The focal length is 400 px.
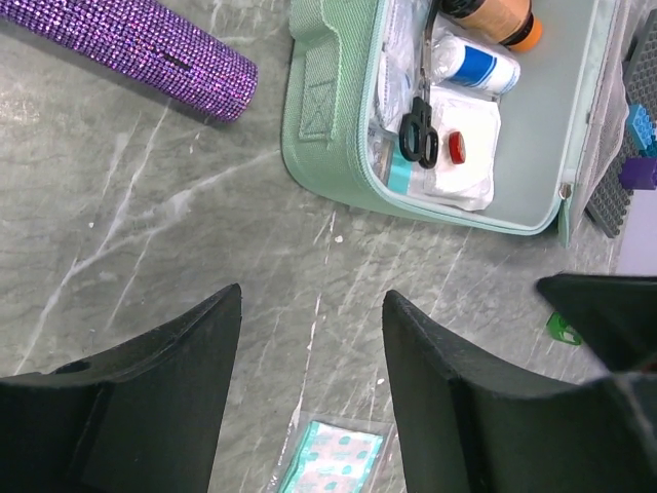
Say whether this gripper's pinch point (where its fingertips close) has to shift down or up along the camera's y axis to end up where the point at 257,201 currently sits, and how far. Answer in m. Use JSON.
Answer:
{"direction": "up", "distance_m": 0.048}

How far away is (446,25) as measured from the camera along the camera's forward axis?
1.024 ft

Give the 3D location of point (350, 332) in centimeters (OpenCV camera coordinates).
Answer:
(1.9, 6.8, 32.9)

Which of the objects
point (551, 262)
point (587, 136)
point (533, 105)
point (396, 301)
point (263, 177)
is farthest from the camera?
point (551, 262)

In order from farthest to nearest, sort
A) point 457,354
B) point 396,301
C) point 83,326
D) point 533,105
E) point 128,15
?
point 533,105, point 83,326, point 128,15, point 396,301, point 457,354

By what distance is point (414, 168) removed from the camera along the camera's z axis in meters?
0.320

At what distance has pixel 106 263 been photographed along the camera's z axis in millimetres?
216

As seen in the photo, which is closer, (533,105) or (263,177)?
(263,177)

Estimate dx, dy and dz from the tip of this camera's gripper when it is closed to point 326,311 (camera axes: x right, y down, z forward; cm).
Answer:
(0.6, 3.1, 16.1)

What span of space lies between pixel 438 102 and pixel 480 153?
0.060 meters

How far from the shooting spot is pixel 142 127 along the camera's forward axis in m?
0.215

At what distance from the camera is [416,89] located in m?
0.291

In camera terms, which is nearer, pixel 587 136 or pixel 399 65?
pixel 399 65

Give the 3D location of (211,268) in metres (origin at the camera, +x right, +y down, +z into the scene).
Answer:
(-0.072, 0.012, 0.251)

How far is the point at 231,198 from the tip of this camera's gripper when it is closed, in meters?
0.125

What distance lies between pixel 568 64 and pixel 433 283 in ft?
0.712

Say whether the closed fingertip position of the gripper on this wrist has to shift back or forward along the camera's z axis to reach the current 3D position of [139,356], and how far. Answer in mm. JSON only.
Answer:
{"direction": "back", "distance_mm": 67}

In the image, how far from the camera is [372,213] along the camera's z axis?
0.322m

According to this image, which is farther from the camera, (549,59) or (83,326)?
(549,59)

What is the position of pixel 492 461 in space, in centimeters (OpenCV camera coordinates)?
(2.4, 3.1, 5.8)

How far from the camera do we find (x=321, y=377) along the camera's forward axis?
1.046 feet

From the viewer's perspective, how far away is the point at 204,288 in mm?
251

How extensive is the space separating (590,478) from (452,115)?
12.58 inches

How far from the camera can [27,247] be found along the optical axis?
0.638 feet

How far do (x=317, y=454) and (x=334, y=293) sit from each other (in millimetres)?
135

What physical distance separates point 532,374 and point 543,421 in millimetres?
33

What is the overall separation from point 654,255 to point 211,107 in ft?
2.440
